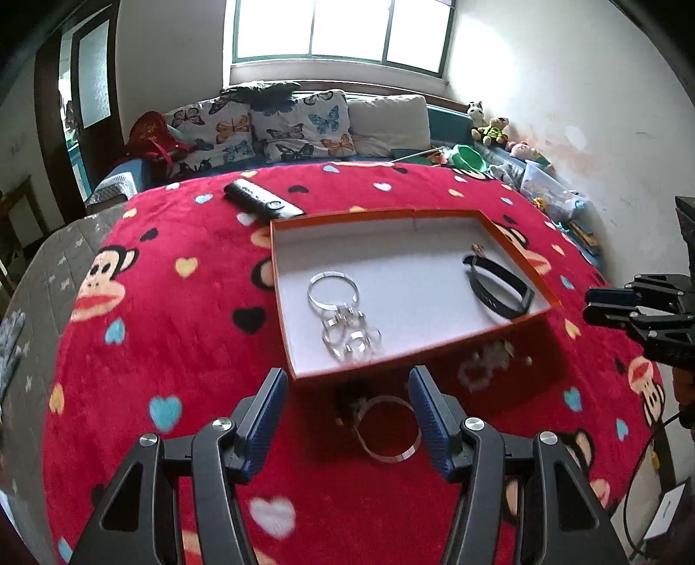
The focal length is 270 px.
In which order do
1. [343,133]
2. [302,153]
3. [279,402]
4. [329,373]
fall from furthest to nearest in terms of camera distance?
[343,133]
[302,153]
[329,373]
[279,402]

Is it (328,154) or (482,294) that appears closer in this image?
(482,294)

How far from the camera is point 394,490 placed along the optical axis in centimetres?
14.8

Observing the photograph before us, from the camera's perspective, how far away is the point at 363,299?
0.843 ft

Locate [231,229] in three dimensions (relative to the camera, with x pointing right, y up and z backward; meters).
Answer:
(-0.150, 0.094, -0.313)

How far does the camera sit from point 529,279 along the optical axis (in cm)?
28.2

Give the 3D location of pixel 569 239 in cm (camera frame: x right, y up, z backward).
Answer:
(49.2, 13.9, -43.2)

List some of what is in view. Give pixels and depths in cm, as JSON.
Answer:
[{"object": "black rectangular remote control", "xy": [261, 201], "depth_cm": 33.3}, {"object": "red fleece monkey-print blanket", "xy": [173, 347], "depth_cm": 20.1}, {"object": "green plastic bowl", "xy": [469, 157], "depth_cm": 139.3}]

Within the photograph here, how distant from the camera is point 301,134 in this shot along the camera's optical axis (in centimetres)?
131.3

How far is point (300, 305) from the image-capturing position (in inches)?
9.68

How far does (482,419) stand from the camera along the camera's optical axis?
0.185 m

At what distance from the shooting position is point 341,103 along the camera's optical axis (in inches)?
51.56

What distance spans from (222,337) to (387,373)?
14.5 cm

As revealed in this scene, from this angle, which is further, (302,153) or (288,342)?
(302,153)

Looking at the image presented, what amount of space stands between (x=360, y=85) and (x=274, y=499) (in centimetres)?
229.2

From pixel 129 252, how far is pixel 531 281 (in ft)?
1.745

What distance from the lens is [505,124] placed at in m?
1.486

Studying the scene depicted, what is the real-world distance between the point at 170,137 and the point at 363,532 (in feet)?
5.484
